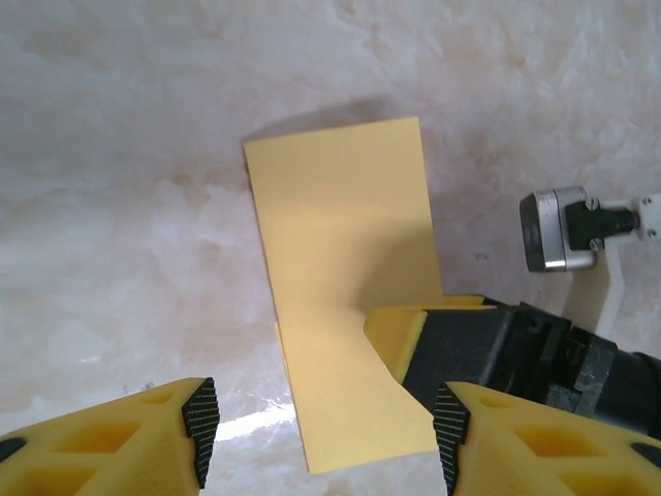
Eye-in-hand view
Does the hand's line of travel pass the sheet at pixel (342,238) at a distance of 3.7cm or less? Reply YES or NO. YES
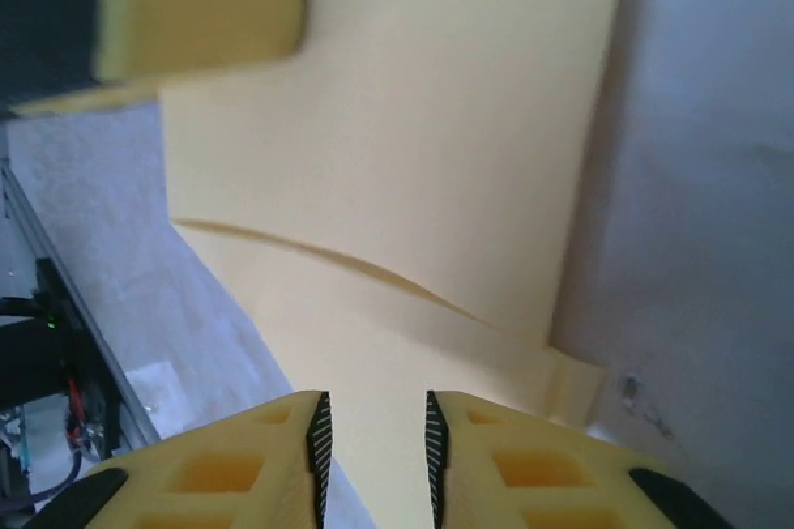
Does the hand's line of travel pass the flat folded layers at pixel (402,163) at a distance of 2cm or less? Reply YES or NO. NO
